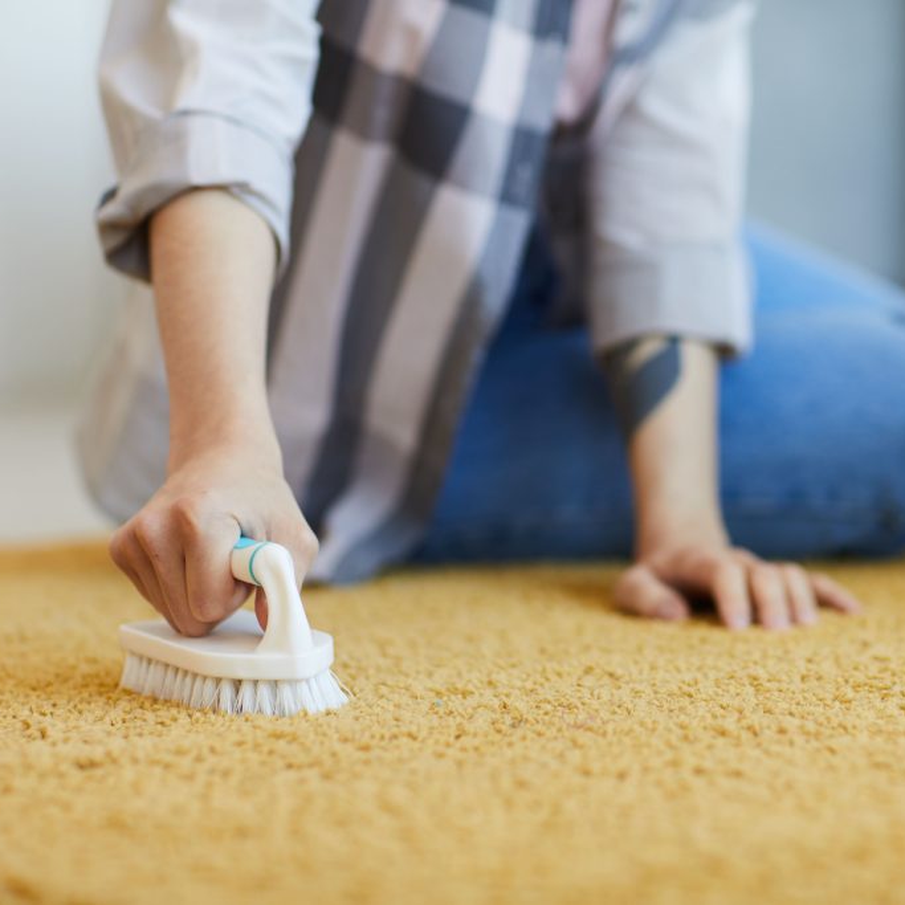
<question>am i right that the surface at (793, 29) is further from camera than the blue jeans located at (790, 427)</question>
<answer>yes</answer>
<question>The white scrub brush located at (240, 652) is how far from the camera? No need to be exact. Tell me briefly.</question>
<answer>I'd say 1.3 metres.</answer>
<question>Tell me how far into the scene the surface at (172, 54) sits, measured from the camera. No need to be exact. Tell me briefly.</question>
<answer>The camera is 1.5 metres from the surface at (172, 54).</answer>
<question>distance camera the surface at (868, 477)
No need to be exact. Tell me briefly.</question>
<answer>1.8 metres, roughly.</answer>
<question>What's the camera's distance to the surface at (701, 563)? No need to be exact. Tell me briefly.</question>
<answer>Around 1.6 metres.</answer>
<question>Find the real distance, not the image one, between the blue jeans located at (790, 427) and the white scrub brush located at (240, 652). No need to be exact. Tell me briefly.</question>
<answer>Straight line: 0.6 metres.</answer>
